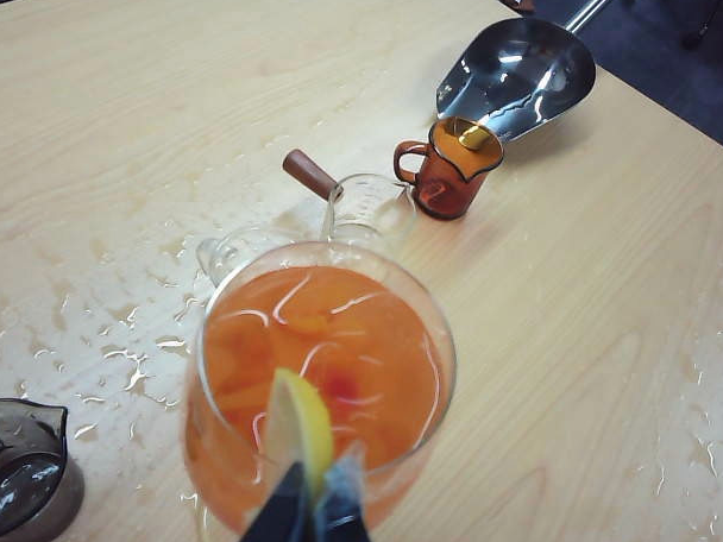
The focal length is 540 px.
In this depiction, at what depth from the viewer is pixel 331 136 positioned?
470mm

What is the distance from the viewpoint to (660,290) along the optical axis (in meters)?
0.45

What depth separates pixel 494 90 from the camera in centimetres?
54.0

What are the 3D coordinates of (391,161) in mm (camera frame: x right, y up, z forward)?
(26, 96, 468)

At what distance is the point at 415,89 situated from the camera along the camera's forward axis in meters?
0.53

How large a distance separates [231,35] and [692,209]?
471mm

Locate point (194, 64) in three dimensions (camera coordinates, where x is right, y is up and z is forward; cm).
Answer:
(-14.9, 18.4, 48.5)

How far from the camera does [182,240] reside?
37.8cm

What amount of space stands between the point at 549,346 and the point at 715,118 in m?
2.19

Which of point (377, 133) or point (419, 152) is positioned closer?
point (419, 152)

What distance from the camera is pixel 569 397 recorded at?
1.217 feet

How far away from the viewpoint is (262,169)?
0.43 meters

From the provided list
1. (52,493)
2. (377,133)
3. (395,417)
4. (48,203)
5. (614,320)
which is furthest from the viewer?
(377,133)

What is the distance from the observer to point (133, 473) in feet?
0.95

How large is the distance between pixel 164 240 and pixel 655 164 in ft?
1.55

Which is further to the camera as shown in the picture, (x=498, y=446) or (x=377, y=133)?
(x=377, y=133)

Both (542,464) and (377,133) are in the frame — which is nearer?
(542,464)

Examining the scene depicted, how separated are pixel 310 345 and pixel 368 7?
0.55 meters

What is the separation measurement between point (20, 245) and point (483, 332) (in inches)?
12.38

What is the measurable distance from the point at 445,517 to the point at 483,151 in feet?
0.84

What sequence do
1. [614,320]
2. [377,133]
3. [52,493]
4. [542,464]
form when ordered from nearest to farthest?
[52,493]
[542,464]
[614,320]
[377,133]

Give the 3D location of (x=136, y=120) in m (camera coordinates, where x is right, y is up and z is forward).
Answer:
(-0.179, 0.120, 0.432)

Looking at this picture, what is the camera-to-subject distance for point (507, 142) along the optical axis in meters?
0.49
